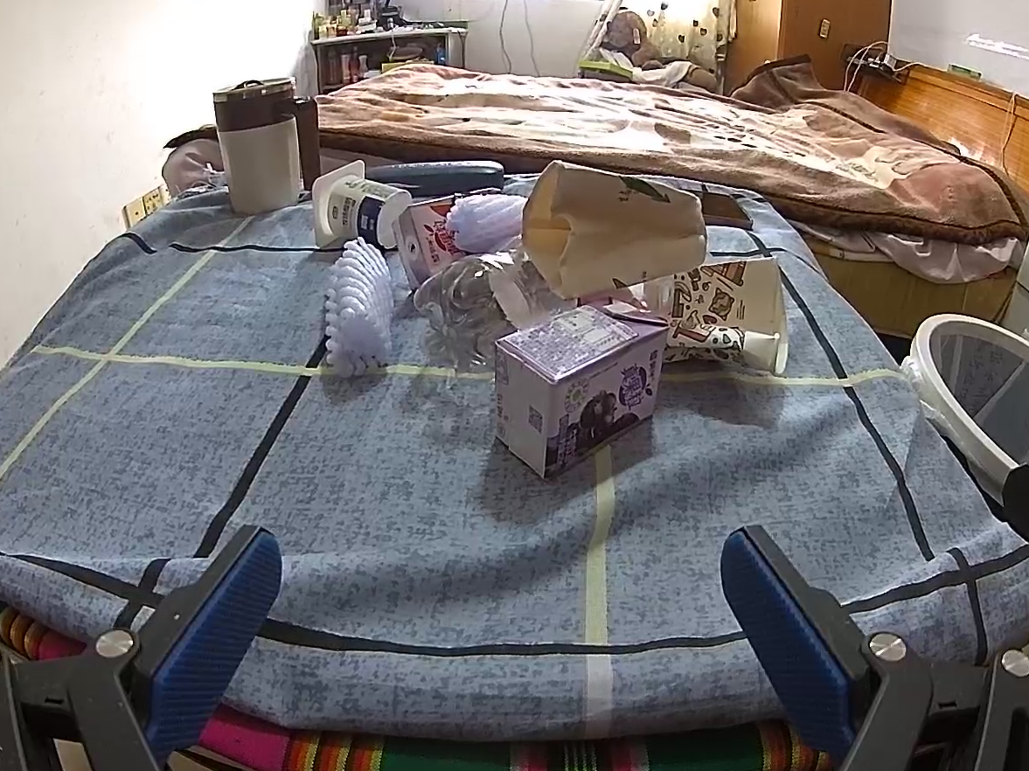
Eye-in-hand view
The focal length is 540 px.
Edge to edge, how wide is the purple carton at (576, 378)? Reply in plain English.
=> My estimate is 8.0 cm.
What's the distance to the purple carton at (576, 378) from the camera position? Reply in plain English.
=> 19.8 cm from the camera.
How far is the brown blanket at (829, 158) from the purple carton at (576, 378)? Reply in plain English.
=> Estimated: 141.6 cm.
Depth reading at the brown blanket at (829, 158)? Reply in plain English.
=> I'd say 116.2 cm.
